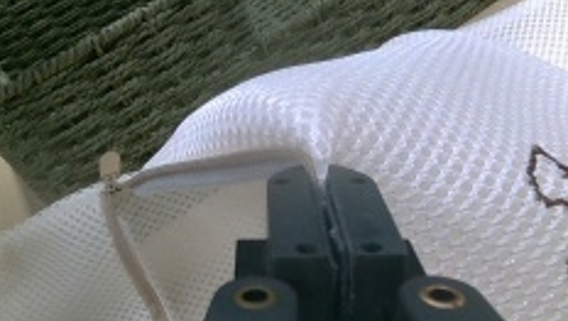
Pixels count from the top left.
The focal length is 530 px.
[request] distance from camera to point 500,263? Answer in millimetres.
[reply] Around 172 mm.
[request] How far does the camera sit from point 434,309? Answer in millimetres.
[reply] Roughly 69 mm.
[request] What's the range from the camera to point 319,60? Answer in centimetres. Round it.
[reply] 34 cm from the camera.
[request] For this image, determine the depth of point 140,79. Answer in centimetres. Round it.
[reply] 28 cm.
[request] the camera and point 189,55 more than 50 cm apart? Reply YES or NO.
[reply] NO
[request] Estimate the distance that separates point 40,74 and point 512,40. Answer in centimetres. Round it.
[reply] The distance is about 28 cm.
